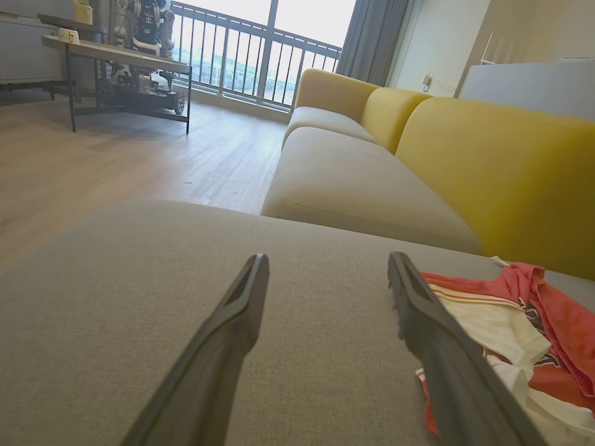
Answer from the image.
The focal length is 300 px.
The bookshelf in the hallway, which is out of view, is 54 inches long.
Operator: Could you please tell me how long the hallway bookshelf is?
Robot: 54 inches
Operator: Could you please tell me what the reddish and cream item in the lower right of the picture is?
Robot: It is a crumpled piece of clothing.
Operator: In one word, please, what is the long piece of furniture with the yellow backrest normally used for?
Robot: Sitting
Operator: What's the distance from my viewpoint to the spot at 95,74?
Robot: 95.3 in
Operator: Depth estimate for the spot at 70,389, please.
Robot: 8.3 in
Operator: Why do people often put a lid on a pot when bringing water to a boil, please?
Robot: A lid traps heat, so the water boils faster.
Operator: Let me know the depth of the jersey at 561,334.
Robot: 12.6 in
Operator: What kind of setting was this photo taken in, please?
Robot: It looks like a living room inside a home.
